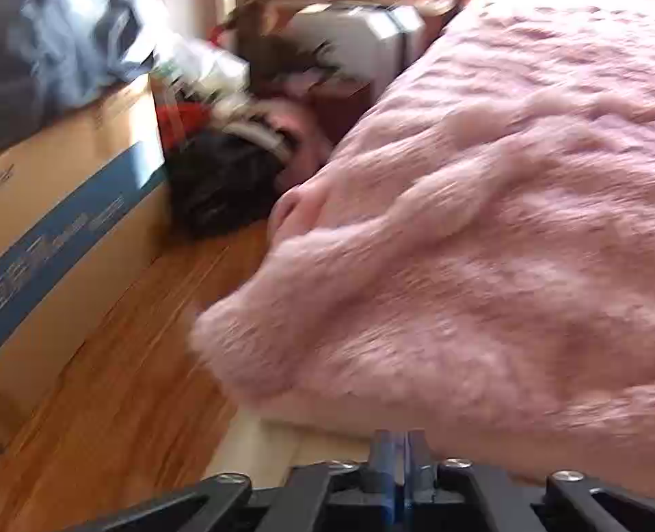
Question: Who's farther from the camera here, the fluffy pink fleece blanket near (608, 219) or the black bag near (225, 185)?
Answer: The black bag.

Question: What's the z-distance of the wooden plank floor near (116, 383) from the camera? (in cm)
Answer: 86.9 cm.

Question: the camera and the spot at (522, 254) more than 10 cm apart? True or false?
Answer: True.

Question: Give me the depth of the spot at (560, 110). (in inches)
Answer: 16.0 in.

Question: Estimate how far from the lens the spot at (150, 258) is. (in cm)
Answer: 112.6 cm.

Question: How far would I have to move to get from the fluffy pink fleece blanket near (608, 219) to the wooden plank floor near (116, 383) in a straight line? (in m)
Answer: 0.852 m.

